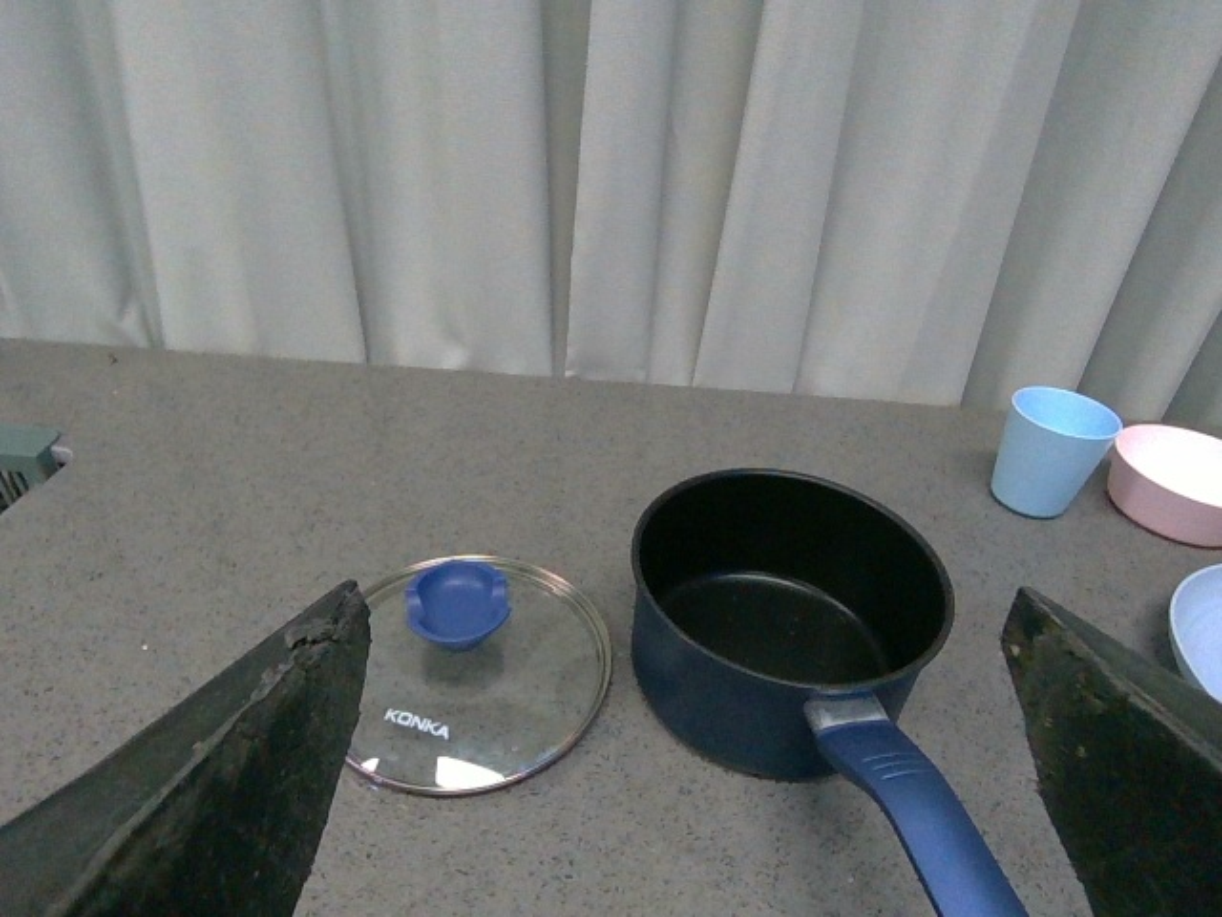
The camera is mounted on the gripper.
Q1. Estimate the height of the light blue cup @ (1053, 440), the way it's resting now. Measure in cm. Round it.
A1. 8

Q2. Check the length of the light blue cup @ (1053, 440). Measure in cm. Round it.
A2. 11

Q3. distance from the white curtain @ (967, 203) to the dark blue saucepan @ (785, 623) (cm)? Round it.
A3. 40

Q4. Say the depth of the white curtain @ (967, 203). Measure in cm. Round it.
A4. 63

